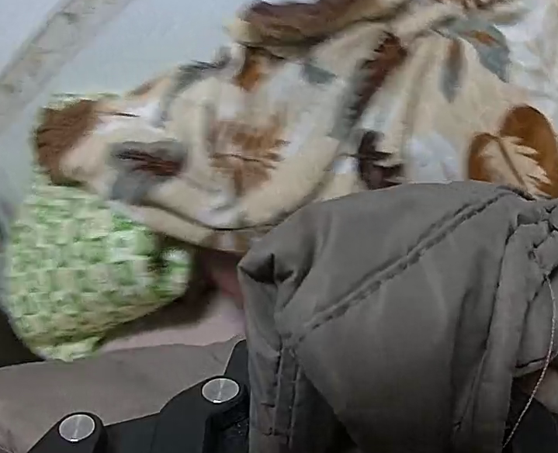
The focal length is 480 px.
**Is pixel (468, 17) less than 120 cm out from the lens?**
yes

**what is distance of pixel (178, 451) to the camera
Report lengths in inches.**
Pixel (178, 451) sits about 2.7 in away.

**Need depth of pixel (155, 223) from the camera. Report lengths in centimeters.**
Estimated at 62.8 cm.

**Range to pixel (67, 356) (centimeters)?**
84.3 cm from the camera.

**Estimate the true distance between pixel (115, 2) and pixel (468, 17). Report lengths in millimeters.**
Somewhere around 672 mm.

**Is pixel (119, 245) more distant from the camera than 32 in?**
no

